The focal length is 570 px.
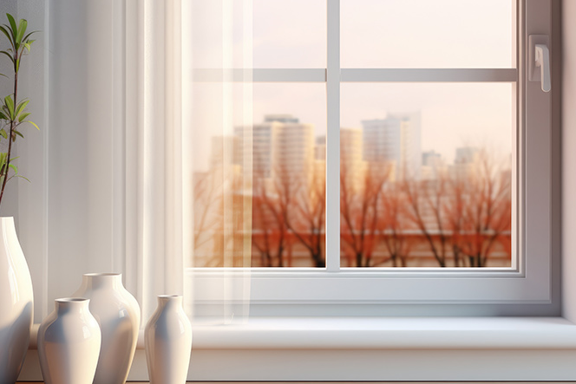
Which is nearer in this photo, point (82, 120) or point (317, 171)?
point (82, 120)

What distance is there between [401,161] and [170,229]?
2459 millimetres

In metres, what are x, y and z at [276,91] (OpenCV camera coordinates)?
(-0.07, -0.58, 3.32)

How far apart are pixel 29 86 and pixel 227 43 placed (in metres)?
0.47

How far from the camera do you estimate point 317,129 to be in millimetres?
3387

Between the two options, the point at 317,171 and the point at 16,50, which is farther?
the point at 317,171

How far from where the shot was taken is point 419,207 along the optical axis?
3.63m

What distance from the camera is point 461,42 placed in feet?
10.6

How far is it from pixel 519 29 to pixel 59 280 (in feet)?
4.29

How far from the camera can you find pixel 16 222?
1.33 metres

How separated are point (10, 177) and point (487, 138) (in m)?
2.86

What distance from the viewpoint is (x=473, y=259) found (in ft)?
12.3

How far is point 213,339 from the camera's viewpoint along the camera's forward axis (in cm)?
128

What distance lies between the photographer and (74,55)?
1329 millimetres

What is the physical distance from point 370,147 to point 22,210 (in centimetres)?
246

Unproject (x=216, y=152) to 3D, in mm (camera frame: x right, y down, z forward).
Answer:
(-164, -91, 1314)

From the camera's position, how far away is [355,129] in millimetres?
3448

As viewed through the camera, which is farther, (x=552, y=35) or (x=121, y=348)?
(x=552, y=35)

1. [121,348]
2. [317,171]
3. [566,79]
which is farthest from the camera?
[317,171]

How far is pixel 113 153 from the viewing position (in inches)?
52.1

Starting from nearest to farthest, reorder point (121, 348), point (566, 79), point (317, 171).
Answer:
point (121, 348), point (566, 79), point (317, 171)

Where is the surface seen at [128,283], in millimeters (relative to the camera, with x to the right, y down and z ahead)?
(-363, 209, 1311)

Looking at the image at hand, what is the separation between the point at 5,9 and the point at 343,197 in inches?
96.7
